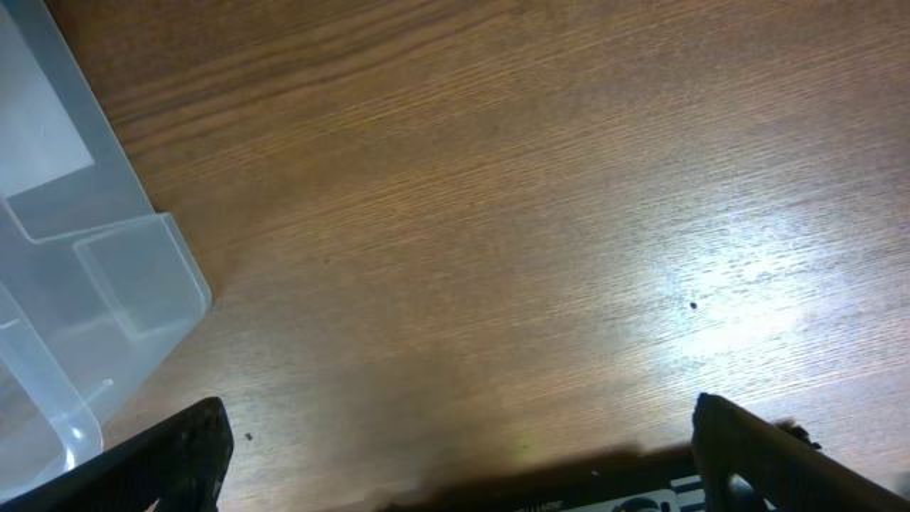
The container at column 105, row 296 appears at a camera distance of 12.1in.
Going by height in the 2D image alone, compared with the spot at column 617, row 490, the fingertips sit higher.
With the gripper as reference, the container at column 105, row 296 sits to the left.
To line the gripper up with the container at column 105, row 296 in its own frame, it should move 9.2in left and 3.3in down.
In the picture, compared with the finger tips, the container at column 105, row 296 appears higher.
